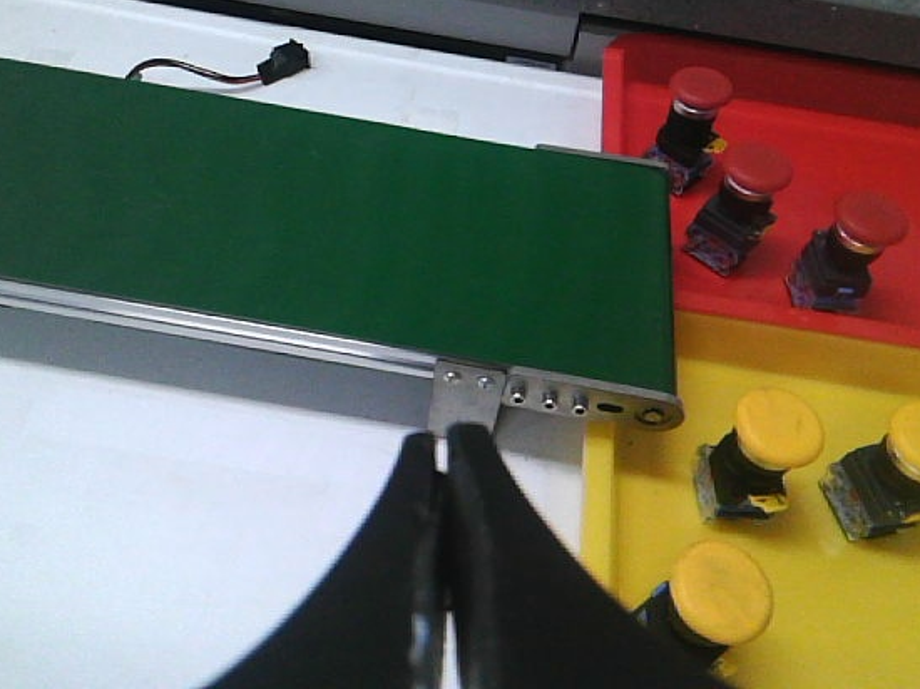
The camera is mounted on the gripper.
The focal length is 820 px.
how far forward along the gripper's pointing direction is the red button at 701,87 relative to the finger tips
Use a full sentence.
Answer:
The gripper's remaining advance to be level with the red button at 701,87 is 41.0 centimetres.
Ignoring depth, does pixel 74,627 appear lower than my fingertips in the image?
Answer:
Yes.
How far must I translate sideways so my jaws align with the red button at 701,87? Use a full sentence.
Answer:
The sideways correction needed to align the end effector with the red button at 701,87 is 15.3 centimetres right.
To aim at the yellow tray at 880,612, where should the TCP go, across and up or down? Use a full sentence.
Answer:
The sideways and vertical offset from the gripper's axis to the yellow tray is 20.0 centimetres right and 21.3 centimetres down.
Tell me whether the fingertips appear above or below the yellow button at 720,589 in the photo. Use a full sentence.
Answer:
The fingertips appear above the yellow button at 720,589 in the photo.
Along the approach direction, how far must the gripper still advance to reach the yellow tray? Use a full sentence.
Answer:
Ignoring sideways offset, the yellow tray is ahead of the fingertips along the gripper's axis by 20.7 centimetres.
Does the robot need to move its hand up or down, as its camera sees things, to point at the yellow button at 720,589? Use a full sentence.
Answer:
In this camera frame, the fingers aim at the yellow button at 720,589 once they move down.
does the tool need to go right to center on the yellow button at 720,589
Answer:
yes
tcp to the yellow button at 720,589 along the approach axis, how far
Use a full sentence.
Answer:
The yellow button at 720,589 lies ahead of the gripper tips, along the gripper axis, by 15.1 centimetres.
